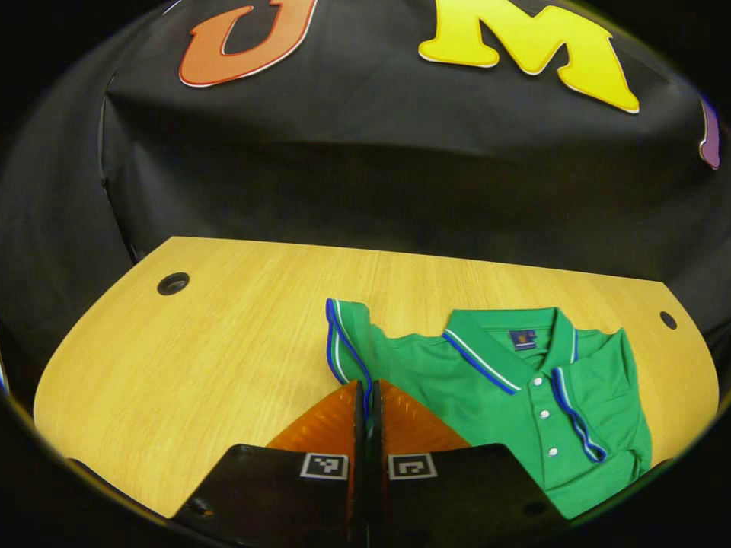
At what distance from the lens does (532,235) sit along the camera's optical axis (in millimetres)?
317

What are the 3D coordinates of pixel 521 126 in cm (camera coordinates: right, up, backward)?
(20.7, 21.9, -21.2)

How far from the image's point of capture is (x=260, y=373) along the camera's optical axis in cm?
18.5

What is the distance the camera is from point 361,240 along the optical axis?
0.386 meters

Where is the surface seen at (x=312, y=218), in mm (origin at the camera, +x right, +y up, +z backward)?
(-83, 100, -371)

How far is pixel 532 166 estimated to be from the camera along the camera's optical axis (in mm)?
244

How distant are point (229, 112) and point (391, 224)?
32.5 cm

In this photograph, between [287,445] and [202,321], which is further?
[202,321]

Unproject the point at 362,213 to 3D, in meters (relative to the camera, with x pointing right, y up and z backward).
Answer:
(-0.005, 0.103, -0.354)

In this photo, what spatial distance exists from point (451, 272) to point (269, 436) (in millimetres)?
305

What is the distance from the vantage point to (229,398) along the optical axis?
15.8 cm

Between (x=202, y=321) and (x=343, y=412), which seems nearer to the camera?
(x=343, y=412)

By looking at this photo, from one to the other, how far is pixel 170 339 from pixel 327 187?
1.009 ft

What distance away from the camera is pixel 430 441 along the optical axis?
7.4 centimetres

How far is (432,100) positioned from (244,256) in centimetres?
36.7

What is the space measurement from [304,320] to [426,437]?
188 mm

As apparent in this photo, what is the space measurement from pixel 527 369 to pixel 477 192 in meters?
0.259

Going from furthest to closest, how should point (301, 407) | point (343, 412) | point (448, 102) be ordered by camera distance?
point (448, 102)
point (301, 407)
point (343, 412)

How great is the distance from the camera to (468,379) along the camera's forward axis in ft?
0.593

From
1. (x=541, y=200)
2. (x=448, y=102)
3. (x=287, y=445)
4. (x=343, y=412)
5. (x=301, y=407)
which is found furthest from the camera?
(x=541, y=200)

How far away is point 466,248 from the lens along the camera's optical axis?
363mm

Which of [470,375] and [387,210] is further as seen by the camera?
[387,210]

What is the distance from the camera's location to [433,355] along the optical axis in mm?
206
